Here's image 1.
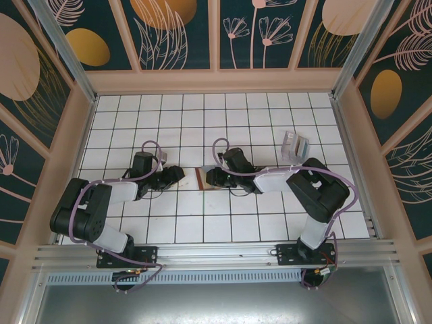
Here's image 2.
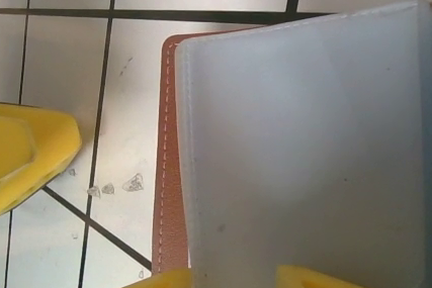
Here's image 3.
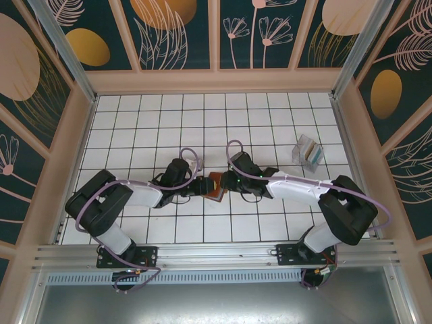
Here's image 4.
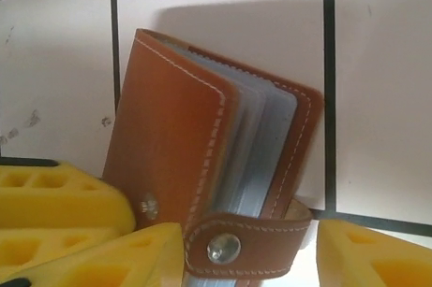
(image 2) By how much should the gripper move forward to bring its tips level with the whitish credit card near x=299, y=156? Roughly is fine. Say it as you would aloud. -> Twelve millimetres.
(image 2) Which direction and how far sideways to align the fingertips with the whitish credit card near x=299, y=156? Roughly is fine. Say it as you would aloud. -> Right: fourteen millimetres.
